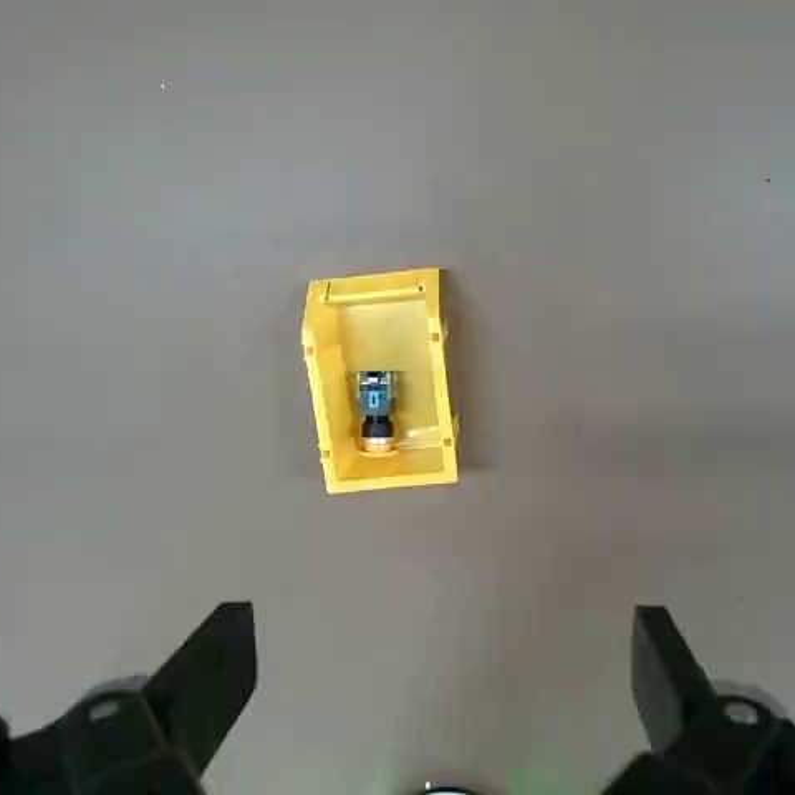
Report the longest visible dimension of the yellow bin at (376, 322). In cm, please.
18.3 cm end to end.
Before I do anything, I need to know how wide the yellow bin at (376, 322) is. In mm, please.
About 110 mm.
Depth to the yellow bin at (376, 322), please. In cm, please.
It's about 58.3 cm away.
